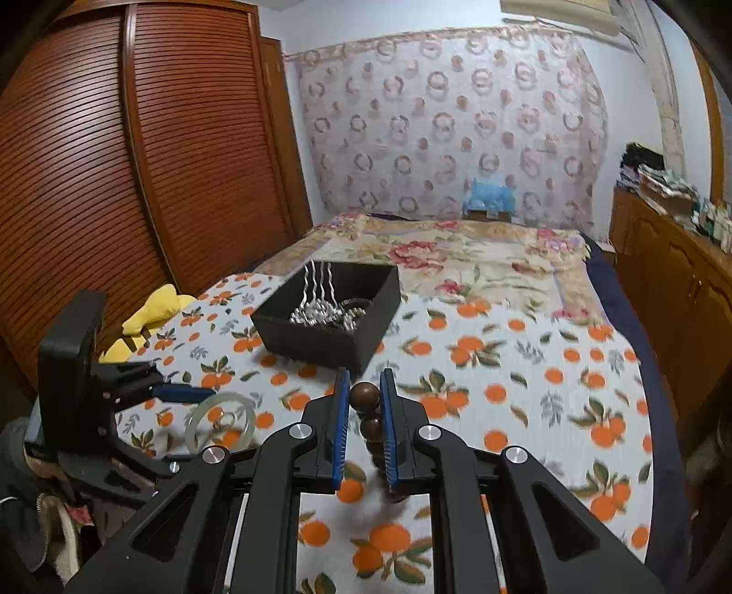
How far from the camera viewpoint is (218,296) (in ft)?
1.534

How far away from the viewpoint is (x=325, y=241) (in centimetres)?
129.0

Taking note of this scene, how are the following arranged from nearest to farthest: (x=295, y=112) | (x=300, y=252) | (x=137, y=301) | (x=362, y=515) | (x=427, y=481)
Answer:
(x=427, y=481) → (x=362, y=515) → (x=137, y=301) → (x=300, y=252) → (x=295, y=112)

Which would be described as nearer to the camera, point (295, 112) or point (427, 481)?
point (427, 481)

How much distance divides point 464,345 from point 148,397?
1.023ft

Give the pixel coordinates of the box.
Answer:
[330,327]

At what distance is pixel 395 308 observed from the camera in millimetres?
342

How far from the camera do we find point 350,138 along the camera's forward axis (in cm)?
192.4

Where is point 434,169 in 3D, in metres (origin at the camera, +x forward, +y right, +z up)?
(1.847, 0.515, 1.019)

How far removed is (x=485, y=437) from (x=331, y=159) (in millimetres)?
2341

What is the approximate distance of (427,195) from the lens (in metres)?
1.988

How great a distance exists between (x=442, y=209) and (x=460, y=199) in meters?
0.168

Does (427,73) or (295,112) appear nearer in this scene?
(427,73)

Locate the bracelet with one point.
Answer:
(365, 396)

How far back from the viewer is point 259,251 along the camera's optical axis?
1.263m

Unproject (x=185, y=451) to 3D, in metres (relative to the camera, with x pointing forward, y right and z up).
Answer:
(0.214, -0.180, -0.144)

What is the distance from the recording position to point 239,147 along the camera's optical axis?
101.2cm

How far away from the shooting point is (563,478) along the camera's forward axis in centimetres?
14.4

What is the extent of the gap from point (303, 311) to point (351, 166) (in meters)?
2.069
